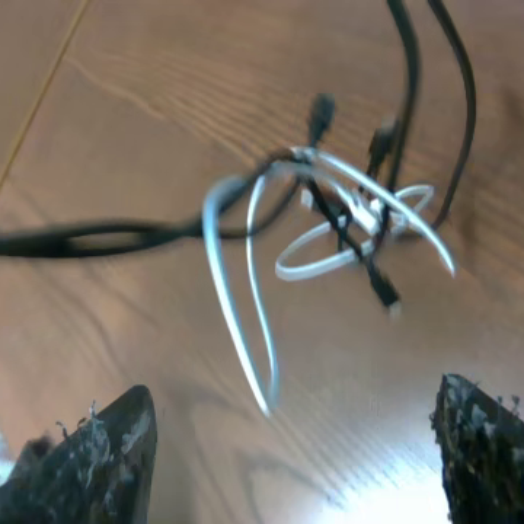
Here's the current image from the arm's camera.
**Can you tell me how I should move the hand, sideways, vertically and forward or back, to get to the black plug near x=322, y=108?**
31 millimetres to the right, 20 millimetres up, 358 millimetres forward

